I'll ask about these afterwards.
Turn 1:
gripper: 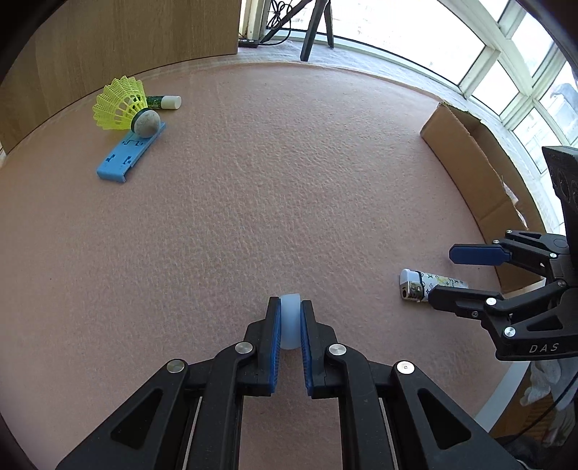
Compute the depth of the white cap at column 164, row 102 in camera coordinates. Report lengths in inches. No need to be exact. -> 7 inches
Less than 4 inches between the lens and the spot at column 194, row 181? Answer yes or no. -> no
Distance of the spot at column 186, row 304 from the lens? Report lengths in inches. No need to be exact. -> 5 inches
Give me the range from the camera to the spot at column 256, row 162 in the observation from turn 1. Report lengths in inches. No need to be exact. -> 7 inches
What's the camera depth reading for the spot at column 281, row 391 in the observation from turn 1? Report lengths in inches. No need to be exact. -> 5 inches
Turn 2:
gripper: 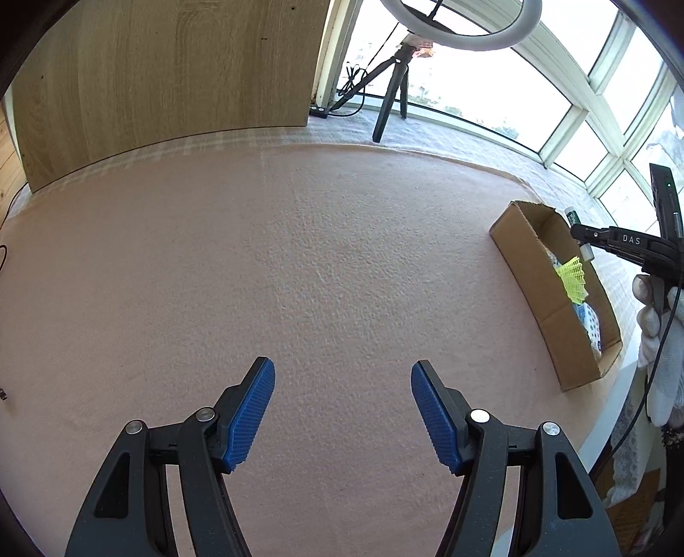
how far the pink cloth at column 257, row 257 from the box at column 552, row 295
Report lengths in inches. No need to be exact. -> 14 inches
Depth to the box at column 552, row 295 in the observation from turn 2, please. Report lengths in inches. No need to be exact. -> 10 inches
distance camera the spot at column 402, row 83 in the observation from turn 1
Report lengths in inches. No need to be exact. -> 14 inches
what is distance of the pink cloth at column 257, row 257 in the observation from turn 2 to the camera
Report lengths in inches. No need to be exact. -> 10 inches
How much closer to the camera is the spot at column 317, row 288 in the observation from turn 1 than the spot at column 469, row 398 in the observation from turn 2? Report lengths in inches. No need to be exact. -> 3 inches
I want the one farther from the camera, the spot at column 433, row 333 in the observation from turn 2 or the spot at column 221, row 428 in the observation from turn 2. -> the spot at column 433, row 333 in the observation from turn 2
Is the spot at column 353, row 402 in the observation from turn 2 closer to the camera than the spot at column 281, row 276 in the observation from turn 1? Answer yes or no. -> no
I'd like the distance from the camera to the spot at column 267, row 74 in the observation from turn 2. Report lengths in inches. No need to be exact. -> 12 inches
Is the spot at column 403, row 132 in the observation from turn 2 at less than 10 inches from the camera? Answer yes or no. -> no
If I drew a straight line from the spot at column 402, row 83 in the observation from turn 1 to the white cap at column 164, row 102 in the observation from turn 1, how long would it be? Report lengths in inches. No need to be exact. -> 19 inches
